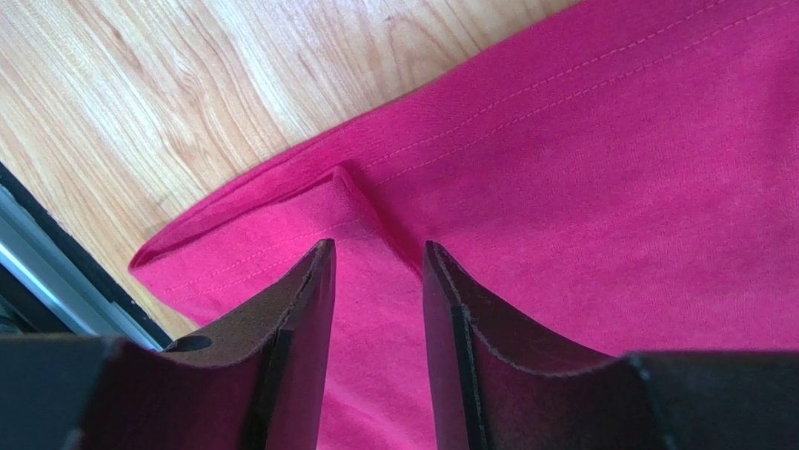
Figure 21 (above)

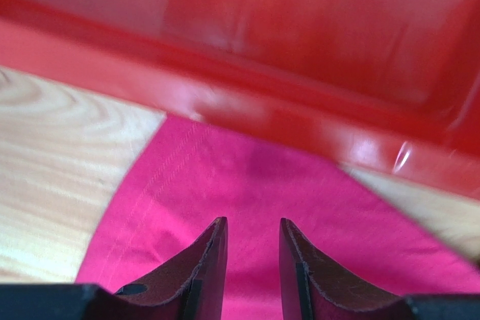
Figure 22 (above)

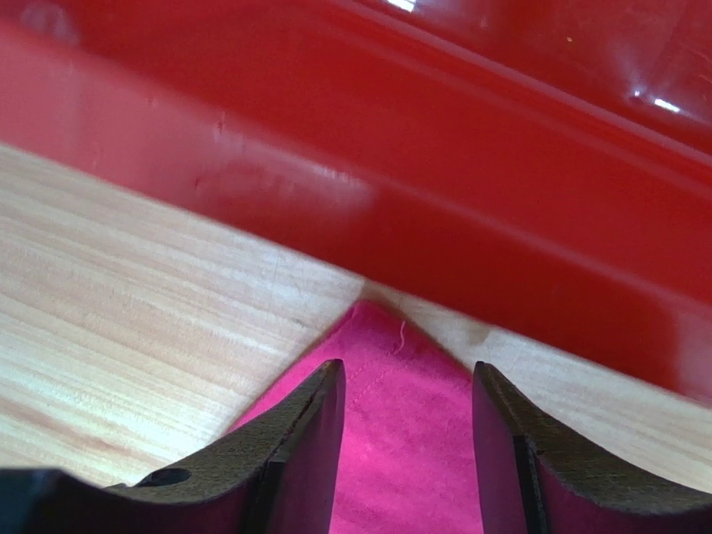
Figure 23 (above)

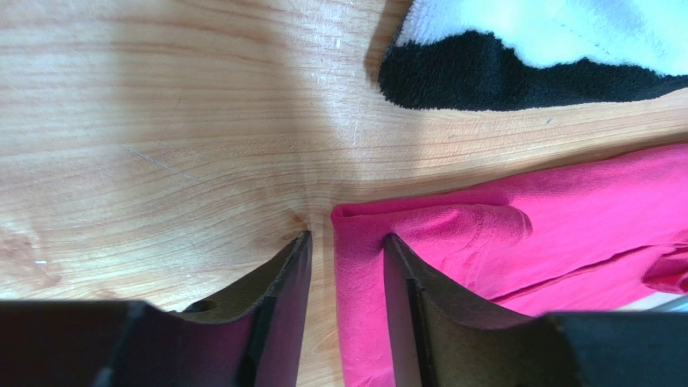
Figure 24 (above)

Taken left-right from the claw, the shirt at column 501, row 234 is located 8 cm right.
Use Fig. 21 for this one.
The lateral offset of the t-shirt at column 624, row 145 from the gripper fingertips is 7 cm right.
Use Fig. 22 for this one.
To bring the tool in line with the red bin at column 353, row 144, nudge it right.
